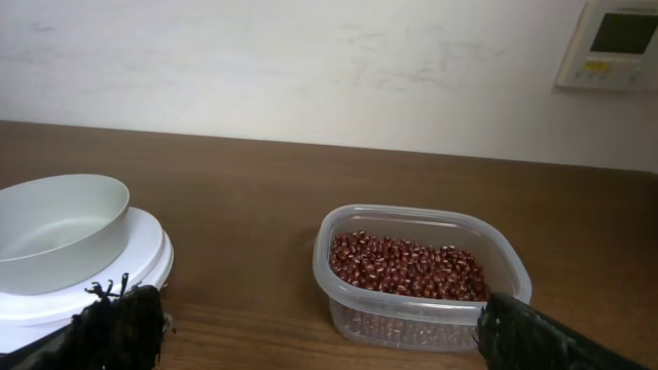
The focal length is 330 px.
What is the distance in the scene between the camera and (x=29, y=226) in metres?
0.30

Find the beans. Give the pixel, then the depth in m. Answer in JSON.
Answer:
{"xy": [409, 266], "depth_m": 0.282}

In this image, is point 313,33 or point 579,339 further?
point 313,33

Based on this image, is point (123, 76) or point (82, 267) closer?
point (82, 267)

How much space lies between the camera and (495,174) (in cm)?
56.4

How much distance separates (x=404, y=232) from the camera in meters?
0.32

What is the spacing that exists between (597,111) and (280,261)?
0.60 meters

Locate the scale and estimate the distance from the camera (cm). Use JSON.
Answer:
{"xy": [139, 247], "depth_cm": 30.2}

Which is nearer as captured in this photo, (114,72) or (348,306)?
(348,306)

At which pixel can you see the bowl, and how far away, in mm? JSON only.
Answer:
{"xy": [57, 230], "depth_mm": 309}

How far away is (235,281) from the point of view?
323 millimetres

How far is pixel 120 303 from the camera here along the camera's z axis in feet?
0.25

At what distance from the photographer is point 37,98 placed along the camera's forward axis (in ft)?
2.05

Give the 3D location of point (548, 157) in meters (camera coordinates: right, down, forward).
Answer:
(0.413, -0.049, 0.615)

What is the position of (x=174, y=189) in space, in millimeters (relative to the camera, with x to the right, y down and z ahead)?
(-212, 8, 463)

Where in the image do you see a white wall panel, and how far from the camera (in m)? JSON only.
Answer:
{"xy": [613, 44], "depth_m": 0.521}

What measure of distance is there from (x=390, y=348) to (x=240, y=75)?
19.39 inches

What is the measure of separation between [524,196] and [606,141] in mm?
243

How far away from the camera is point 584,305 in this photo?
1.049 feet

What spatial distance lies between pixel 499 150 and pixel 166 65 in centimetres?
61.9

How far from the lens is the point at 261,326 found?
28.1 centimetres
